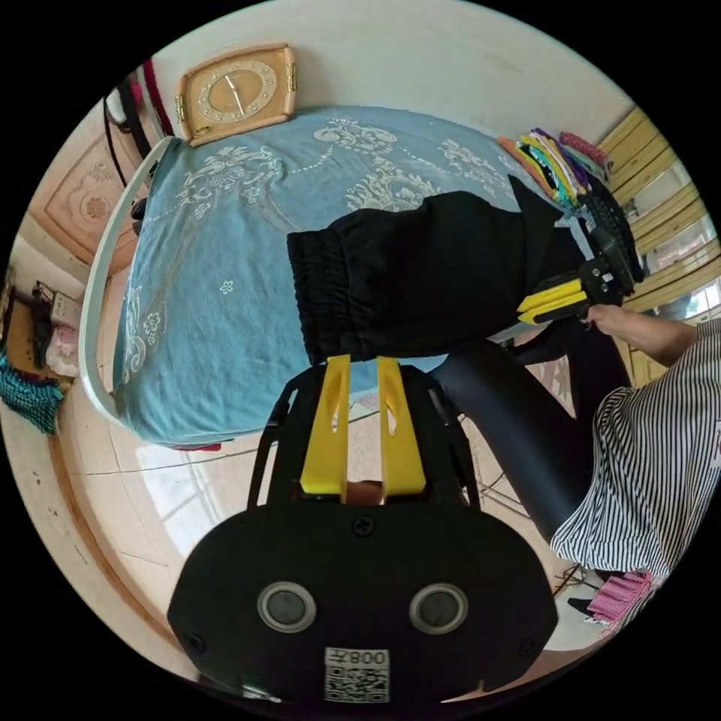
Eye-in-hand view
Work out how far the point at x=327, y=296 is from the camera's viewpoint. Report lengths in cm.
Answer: 29.8 centimetres
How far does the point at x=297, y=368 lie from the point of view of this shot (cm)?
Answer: 35.7 centimetres
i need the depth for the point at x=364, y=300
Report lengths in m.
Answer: 0.308 metres
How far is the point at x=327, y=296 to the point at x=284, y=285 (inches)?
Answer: 5.3 inches
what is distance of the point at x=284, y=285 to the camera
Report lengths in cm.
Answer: 37.1 centimetres
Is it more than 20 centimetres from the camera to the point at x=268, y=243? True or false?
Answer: true
